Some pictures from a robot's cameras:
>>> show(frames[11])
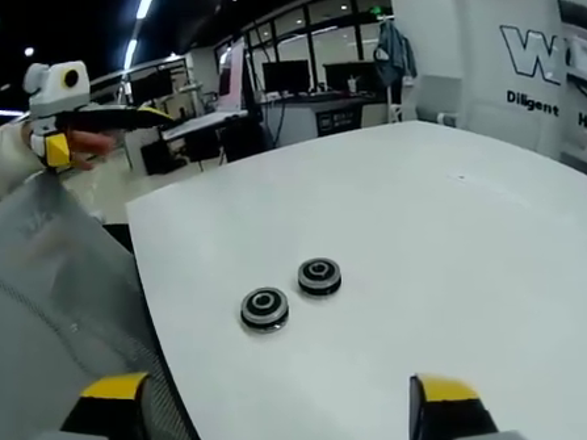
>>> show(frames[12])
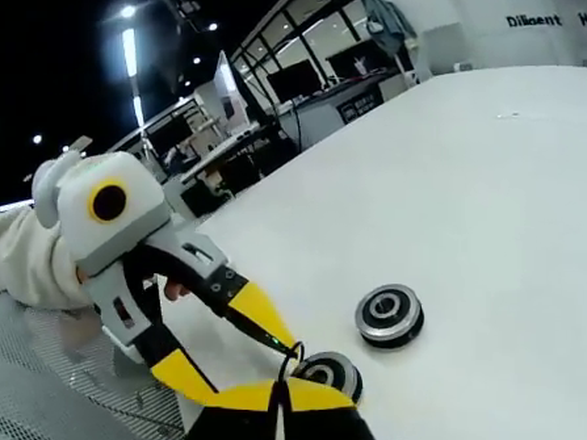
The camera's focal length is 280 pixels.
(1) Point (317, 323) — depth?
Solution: Roughly 19.9 centimeters
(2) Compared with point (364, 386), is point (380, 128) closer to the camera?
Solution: No
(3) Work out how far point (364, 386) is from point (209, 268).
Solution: Roughly 11.7 centimeters
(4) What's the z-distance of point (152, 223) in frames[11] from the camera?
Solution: Roughly 45.9 centimeters
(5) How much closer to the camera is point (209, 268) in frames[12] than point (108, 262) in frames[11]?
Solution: 13.9 centimeters
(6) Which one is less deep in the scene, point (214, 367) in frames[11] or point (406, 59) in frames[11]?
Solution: Point (214, 367) in frames[11]
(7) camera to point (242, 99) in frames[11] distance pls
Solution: Roughly 78.7 centimeters
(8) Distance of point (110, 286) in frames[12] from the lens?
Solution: Roughly 14.4 centimeters
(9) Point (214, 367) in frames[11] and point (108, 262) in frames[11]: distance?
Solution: Roughly 21.6 centimeters
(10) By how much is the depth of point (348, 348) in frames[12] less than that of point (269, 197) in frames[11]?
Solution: 32.1 centimeters
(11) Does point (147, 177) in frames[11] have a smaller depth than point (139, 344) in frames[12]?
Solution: No
